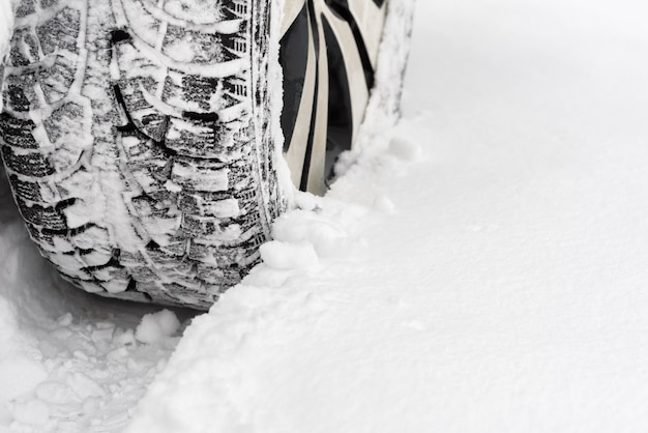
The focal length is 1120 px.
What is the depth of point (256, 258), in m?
0.83
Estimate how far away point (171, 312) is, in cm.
89.4
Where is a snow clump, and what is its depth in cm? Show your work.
Pixel: (156, 326)
Opposite edges: (135, 336), (177, 318)
Size in pixels = √((177 − 135)² + (336 − 318)²) = 46 px
Actual size ≈ 3.6 cm
Depth = focal length × actual size ÷ size in pixels = 1120 × 3.6 ÷ 46 = 87.7 cm
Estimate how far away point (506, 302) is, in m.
0.78
